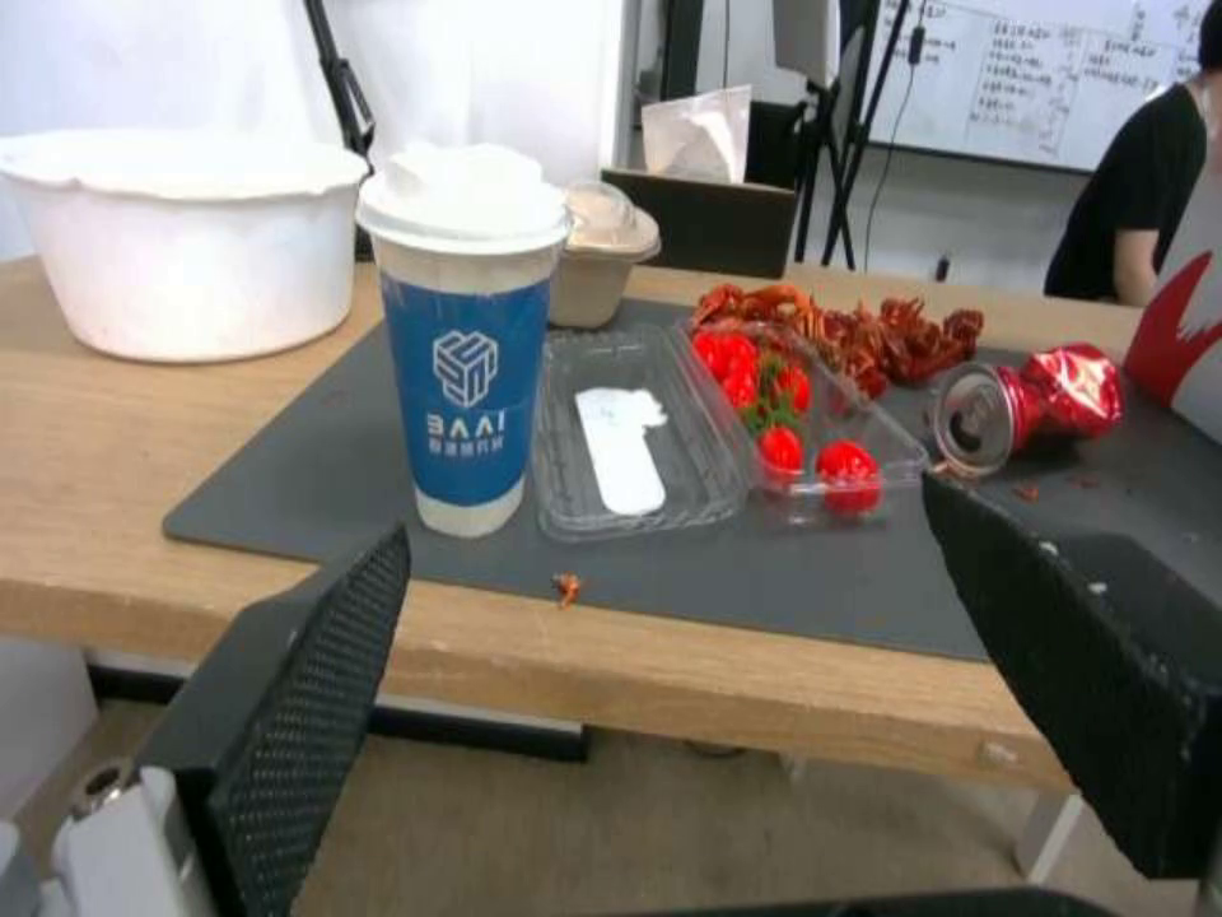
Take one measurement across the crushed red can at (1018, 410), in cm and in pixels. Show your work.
Actual size: about 13.4 cm
Endpoints: (933, 428), (1120, 390)
Apparent size = sqrt((1120 - 933)^2 + (428 - 390)^2) = 191 px
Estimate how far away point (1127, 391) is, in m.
0.553
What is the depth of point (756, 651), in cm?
26.2
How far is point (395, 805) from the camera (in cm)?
111.2
